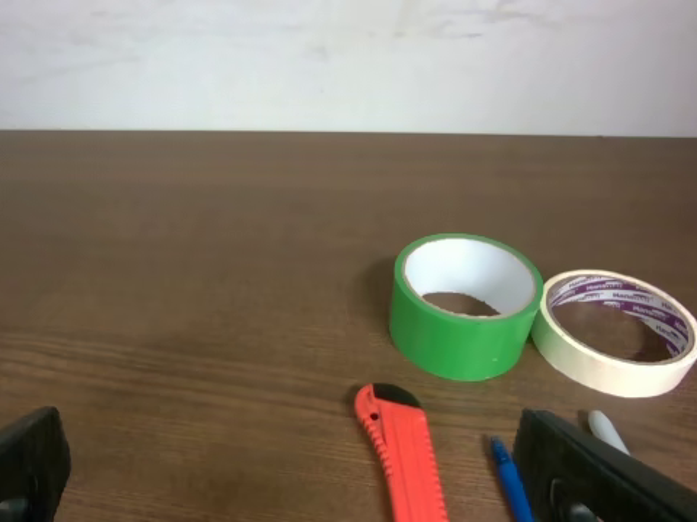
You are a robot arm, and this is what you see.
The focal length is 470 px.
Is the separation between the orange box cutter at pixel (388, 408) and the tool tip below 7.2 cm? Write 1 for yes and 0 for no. 0
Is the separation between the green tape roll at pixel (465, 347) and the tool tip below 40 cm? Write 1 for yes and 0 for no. 1
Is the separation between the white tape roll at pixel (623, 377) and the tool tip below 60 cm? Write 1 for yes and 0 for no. 1
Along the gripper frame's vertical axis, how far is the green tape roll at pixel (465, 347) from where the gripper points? 8.8 cm down
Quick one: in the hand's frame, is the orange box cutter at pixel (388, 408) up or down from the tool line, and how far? 11.2 cm down
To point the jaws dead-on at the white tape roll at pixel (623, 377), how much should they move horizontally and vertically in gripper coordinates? 18.8 cm right; 10.2 cm down
